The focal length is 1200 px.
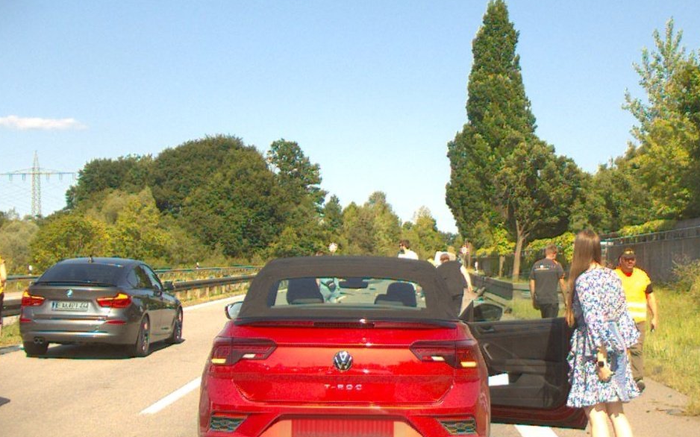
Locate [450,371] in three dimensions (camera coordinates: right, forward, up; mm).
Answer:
(577, 6878, -840)

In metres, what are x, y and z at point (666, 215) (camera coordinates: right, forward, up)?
(10.62, 40.13, 0.10)

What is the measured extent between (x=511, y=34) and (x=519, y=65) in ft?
5.42

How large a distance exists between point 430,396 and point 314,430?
688 mm

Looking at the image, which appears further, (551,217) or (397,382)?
(551,217)

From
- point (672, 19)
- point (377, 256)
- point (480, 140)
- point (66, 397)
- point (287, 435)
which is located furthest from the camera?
point (480, 140)

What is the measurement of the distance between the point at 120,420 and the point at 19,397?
220cm

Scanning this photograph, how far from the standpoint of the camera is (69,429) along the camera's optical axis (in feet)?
35.7

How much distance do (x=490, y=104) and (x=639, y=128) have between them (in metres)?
20.2

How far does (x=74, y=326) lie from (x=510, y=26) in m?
50.5

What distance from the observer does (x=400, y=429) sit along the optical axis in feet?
22.3

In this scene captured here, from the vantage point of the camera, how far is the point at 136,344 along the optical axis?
18.3 meters

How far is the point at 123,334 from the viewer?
18.0m

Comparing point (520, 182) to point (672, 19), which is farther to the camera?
point (520, 182)

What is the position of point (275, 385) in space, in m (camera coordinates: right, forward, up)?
(-0.42, 6.82, -0.90)

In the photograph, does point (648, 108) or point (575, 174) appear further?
point (575, 174)

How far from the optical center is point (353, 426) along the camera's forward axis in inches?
273

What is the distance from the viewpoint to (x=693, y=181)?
34.8 metres

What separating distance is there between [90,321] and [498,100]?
157ft

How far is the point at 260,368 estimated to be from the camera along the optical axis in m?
6.90

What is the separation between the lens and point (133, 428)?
10890 millimetres

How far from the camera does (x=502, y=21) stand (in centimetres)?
6510

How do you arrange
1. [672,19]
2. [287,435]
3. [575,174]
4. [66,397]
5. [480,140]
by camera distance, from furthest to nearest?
1. [480,140]
2. [575,174]
3. [672,19]
4. [66,397]
5. [287,435]
